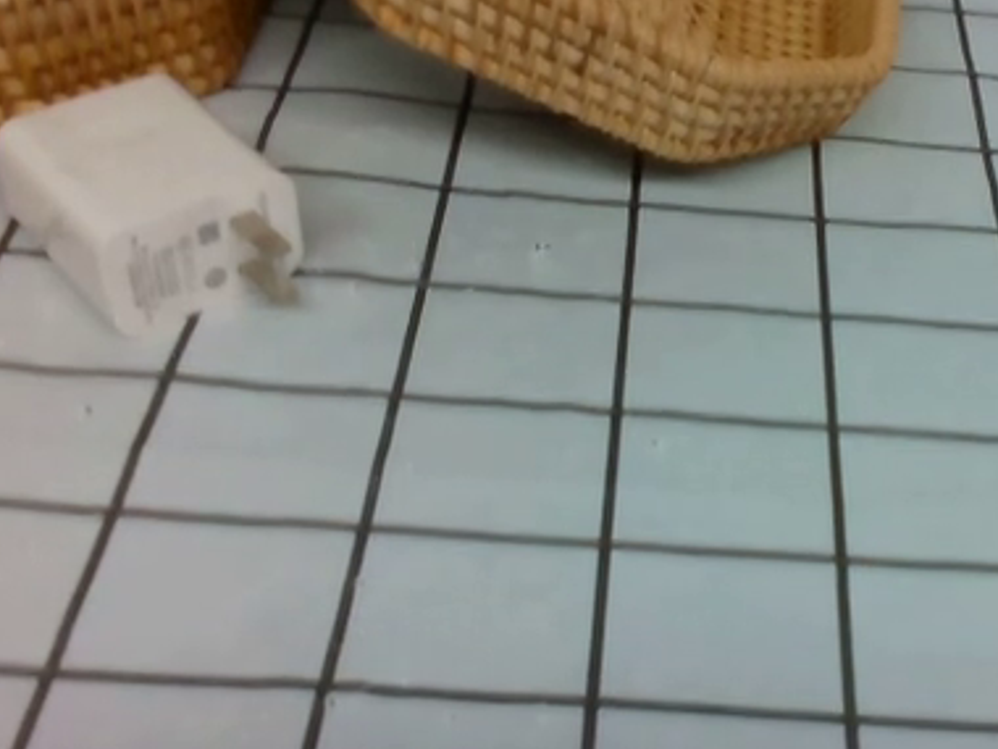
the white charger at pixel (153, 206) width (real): 2.1 inches
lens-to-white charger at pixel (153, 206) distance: 13.5 inches
